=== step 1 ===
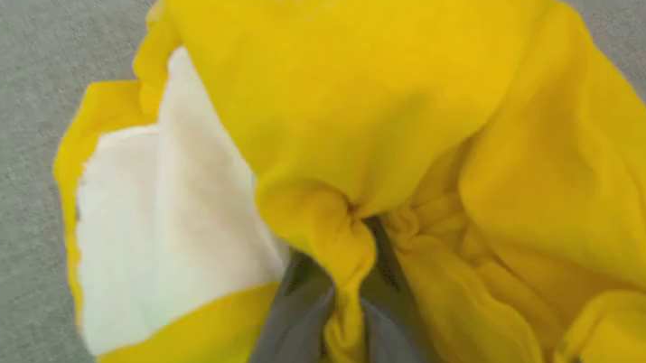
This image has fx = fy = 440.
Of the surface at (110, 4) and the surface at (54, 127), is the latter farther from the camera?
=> No
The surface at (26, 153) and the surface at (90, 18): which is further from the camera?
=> surface at (90, 18)
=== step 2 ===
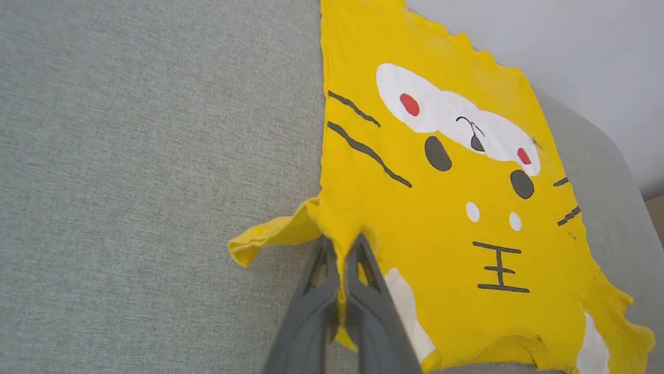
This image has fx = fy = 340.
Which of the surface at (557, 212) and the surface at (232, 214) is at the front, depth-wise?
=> surface at (232, 214)
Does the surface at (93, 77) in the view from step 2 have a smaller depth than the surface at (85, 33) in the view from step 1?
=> No
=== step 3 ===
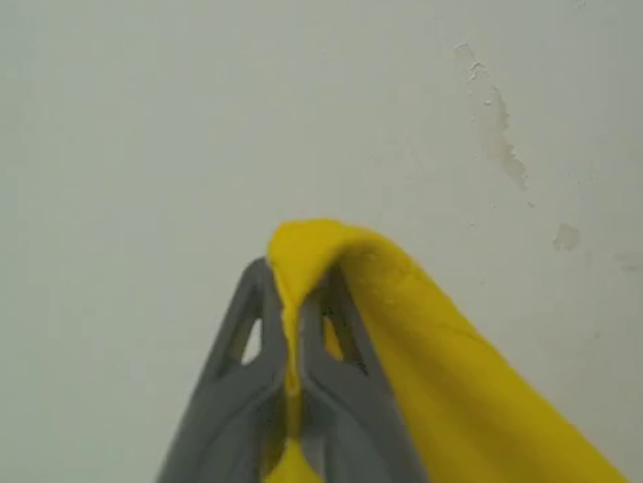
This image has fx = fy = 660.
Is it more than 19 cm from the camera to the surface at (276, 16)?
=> Yes
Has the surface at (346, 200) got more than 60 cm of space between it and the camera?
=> No
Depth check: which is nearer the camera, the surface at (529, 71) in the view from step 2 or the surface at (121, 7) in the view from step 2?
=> surface at (121, 7) in the view from step 2
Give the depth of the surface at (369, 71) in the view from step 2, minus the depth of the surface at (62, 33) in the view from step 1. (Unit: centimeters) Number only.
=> 16.0
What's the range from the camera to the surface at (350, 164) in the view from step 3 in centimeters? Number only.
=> 36.3
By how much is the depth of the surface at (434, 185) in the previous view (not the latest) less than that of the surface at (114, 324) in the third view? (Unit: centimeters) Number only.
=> 6.7
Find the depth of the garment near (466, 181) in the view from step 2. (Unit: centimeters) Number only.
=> 31.1
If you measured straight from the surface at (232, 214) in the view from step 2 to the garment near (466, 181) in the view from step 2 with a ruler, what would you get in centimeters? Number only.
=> 21.2
